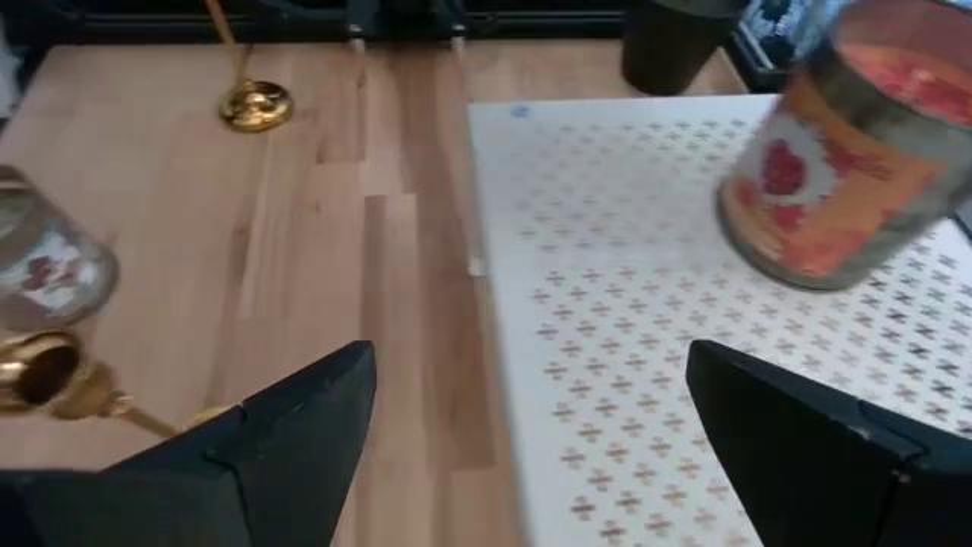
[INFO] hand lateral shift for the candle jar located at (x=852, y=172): Right by 0.109 m
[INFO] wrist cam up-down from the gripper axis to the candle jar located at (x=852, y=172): Up by 0.030 m
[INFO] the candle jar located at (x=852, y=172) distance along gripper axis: 0.070 m
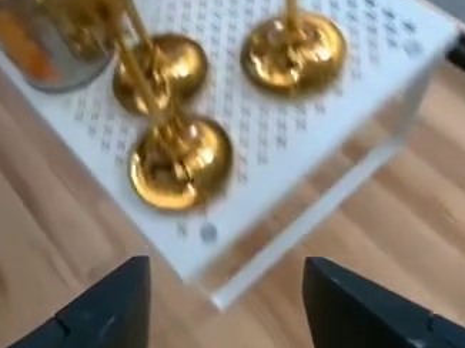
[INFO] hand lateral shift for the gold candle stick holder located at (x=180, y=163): Left by 0.018 m
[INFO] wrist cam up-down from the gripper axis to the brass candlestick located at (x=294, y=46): Up by 0.042 m
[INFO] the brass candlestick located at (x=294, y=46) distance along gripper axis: 0.201 m
